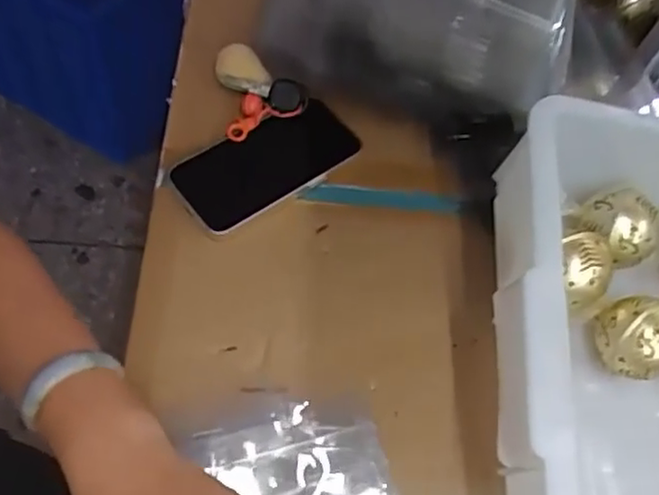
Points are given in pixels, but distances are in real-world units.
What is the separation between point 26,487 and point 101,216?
2.687 feet

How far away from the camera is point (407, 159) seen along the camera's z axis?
52.6 cm

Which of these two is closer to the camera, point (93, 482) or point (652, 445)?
point (93, 482)

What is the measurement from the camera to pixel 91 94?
128.0 centimetres

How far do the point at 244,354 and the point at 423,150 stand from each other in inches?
8.72

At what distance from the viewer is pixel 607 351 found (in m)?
0.42

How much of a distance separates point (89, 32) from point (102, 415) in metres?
1.03

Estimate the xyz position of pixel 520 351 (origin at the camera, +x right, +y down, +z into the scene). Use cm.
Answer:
(10.3, 5.6, 35.0)

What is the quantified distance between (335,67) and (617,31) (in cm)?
32.8

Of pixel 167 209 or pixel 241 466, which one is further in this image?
pixel 167 209

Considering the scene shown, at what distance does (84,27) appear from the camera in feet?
3.87

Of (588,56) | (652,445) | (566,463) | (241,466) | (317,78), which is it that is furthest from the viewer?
(588,56)

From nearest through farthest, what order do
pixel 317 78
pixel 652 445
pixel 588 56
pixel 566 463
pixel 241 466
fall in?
pixel 566 463
pixel 241 466
pixel 652 445
pixel 317 78
pixel 588 56

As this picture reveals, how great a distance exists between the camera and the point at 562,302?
0.34 metres

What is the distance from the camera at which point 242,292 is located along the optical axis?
454mm

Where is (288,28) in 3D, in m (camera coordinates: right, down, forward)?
(-0.033, -0.177, 0.521)

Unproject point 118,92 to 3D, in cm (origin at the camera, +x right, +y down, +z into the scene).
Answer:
(-41.1, -30.1, 125.3)

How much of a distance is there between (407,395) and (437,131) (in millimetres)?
213

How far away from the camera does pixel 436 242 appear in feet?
1.62

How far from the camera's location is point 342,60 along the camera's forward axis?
48.4cm

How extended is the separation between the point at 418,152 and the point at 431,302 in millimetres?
133

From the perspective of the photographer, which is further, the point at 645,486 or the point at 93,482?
the point at 645,486

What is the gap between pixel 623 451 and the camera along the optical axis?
0.42 metres
